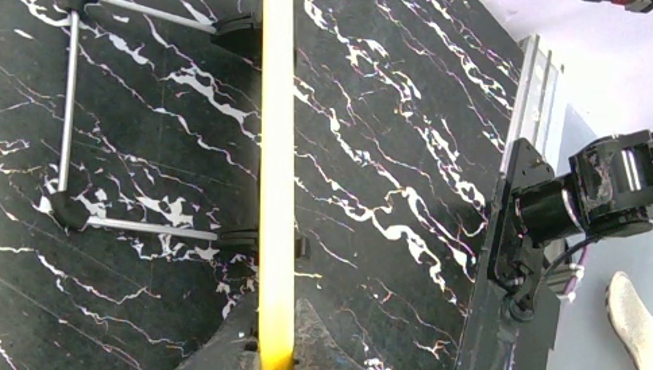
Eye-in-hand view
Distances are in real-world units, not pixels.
The spot at 468,18 lies at a distance from the spot at 15,366 of about 0.607 m.
The spot at 479,269 lies at a distance from the spot at 471,120 of about 0.167 m.
The spot at 579,146 lies at a distance from the spot at 34,357 of about 0.715 m.
The distance from the camera to the spot at 468,18 comes out to 0.708 m.
Looking at the spot at 34,357 and the spot at 579,146, what sits nearer the lens is the spot at 34,357.
Looking at the spot at 436,343 and the spot at 471,120, the one further back is the spot at 471,120.
In this image, the depth of the spot at 479,269 is roughly 0.561 m.
